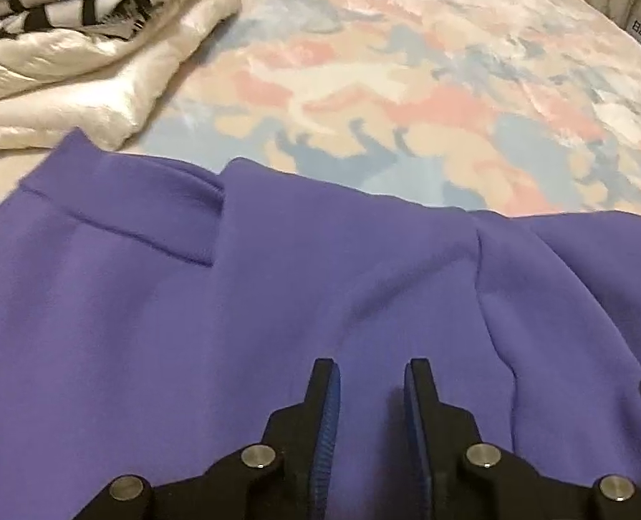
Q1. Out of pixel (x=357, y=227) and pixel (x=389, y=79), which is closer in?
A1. Pixel (x=357, y=227)

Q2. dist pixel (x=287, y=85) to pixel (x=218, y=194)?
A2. Approximately 191 mm

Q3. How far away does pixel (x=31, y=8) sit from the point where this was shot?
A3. Approximately 221 mm

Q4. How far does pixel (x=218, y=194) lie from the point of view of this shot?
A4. Approximately 200 mm

